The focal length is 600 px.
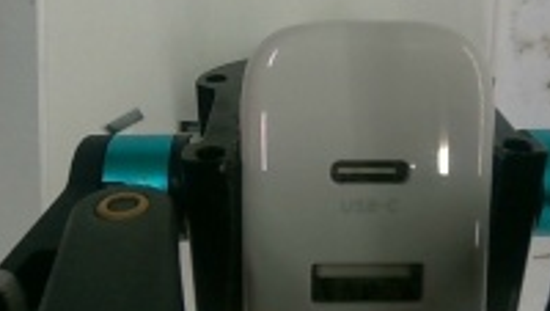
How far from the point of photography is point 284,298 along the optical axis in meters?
0.080

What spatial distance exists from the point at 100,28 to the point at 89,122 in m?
0.018

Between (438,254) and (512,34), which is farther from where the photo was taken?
(512,34)

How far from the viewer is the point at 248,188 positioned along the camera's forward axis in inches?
3.13

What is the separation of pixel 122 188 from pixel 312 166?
25 mm

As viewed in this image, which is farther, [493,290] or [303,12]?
[303,12]

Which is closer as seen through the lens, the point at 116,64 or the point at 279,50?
the point at 279,50

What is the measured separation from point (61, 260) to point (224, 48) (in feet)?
0.184

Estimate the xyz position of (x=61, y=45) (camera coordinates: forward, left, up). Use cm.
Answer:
(11.1, 3.9, 2.0)

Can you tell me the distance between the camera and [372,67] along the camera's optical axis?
0.252 feet

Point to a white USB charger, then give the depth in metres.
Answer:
(367,227), 0.078 metres

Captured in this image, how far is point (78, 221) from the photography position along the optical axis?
0.238 ft

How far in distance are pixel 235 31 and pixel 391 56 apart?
41 mm

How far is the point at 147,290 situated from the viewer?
0.202ft

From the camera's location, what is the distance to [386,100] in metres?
0.077

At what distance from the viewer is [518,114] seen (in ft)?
0.461

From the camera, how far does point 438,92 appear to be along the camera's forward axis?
0.077 metres

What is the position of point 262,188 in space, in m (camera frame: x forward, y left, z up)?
(0.078, 0.002, -0.004)
